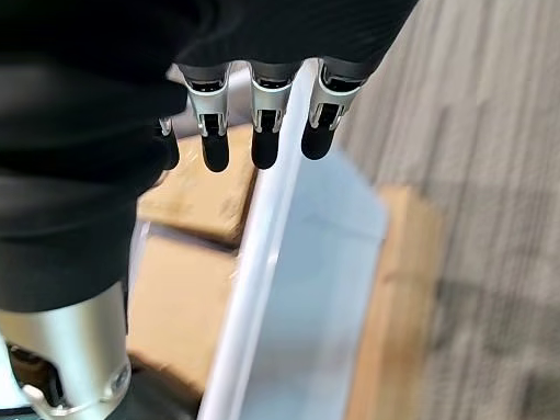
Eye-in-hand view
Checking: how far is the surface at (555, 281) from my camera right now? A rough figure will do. 538 millimetres
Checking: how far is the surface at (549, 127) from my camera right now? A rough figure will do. 604 millimetres
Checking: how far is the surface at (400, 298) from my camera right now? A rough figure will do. 535 millimetres
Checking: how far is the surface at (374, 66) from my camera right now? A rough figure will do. 112 millimetres
